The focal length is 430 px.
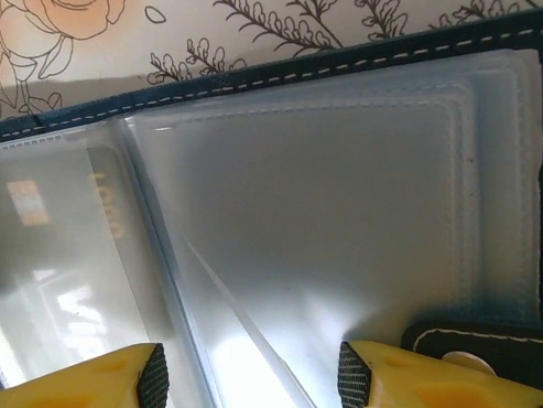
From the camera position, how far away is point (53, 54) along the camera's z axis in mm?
92

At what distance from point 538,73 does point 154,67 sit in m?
0.067

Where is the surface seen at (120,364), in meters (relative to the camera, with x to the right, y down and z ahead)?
(-0.028, 0.030, 0.078)

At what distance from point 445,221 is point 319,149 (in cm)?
2.4

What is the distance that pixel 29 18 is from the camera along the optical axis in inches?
3.54

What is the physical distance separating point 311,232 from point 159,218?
0.109ft

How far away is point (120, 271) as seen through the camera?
0.100m

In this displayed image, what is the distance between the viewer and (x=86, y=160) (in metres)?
0.091

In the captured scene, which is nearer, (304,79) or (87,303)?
(304,79)

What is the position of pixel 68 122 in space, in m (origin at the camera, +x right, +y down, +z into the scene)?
(-0.044, -0.018, 0.091)

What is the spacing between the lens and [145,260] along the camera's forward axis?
9.6cm

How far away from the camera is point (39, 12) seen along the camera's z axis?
0.089m

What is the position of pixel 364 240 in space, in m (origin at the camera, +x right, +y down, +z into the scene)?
(0.017, 0.007, 0.080)

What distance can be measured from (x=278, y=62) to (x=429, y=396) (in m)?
0.062

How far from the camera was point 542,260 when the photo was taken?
72mm

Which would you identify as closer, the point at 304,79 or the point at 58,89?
the point at 304,79

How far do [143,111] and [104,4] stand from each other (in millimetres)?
23

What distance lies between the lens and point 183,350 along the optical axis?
4.12 inches

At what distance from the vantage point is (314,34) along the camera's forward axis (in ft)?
0.245

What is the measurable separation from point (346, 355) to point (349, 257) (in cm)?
2.2
